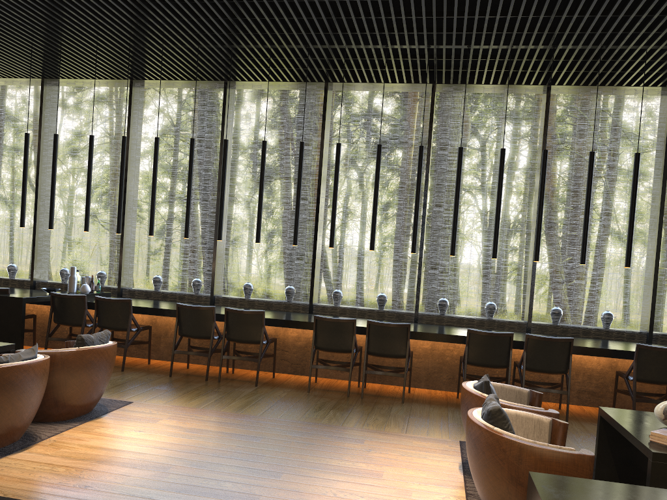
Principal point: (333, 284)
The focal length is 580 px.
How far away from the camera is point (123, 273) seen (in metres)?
8.81

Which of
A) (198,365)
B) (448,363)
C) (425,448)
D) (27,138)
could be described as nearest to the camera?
(425,448)

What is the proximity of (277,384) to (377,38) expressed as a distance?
431 centimetres

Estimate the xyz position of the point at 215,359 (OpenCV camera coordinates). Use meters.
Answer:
(-1.48, 0.95, 7.24)

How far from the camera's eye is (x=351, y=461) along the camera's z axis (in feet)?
13.3

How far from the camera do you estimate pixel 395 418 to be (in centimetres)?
535

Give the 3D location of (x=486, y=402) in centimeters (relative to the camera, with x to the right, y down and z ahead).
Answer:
(87, 67, 328)

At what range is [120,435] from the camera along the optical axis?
429cm

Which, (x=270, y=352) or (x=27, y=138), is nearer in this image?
(x=270, y=352)

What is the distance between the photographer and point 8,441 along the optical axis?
3846 mm

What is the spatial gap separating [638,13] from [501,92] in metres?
2.28

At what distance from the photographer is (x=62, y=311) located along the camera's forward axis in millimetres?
6776

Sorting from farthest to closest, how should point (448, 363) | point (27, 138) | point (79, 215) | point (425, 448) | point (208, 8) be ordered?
point (79, 215) → point (27, 138) → point (448, 363) → point (208, 8) → point (425, 448)

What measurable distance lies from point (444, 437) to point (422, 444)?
1.08 feet

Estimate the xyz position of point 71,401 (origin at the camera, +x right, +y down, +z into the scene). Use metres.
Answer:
(-2.03, 0.91, 4.48)

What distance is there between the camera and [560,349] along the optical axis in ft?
18.9

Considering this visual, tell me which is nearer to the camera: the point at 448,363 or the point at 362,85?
the point at 448,363

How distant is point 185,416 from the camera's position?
489 centimetres

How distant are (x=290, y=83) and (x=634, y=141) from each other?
15.6m

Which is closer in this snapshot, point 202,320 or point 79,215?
point 202,320

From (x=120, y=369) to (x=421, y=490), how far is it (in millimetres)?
4272

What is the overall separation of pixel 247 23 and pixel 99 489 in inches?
202

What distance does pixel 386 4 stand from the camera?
6.12 meters
